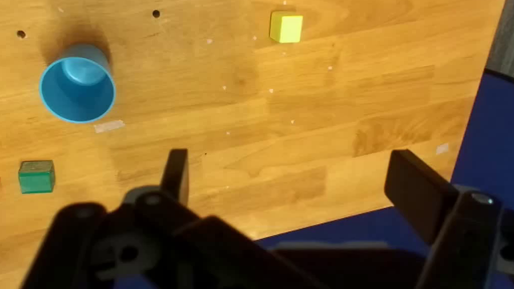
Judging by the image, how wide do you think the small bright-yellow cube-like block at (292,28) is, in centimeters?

About 4.2 centimeters.

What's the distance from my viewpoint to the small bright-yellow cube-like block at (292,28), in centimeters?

About 49.2 centimeters.

